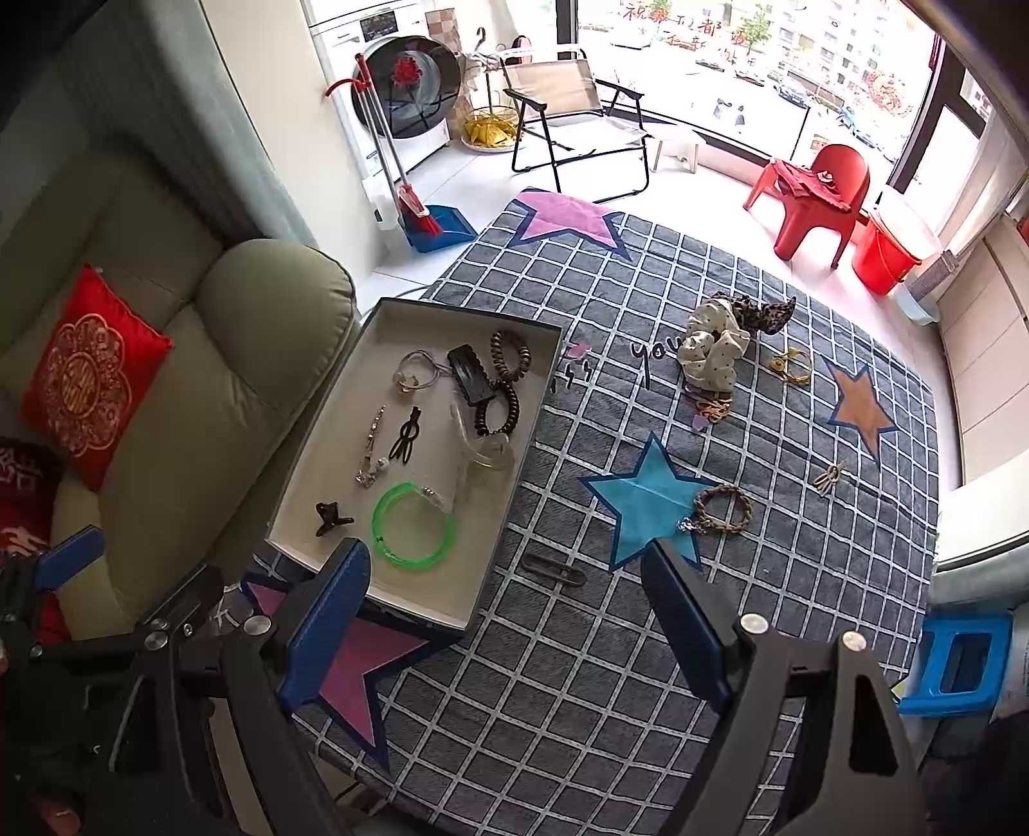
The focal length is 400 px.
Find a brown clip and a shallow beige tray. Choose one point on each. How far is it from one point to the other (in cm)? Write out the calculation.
Brown clip: at (554, 570), depth ≈ 32.4 cm
Shallow beige tray: at (322, 451), depth ≈ 37.5 cm
Difference across the image ≈ 24.9 cm
Depth difference = 37.5 - 32.4 = 5.1 cm
Distance = sqrt(difference across the image^2 + depth difference^2) = sqrt(24.9^2 + 5.1^2) = 25.4 cm
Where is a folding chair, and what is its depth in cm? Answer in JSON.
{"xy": [573, 123], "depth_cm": 118.7}
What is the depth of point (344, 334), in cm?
58.5
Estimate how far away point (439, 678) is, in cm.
29.3
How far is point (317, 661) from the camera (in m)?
0.079
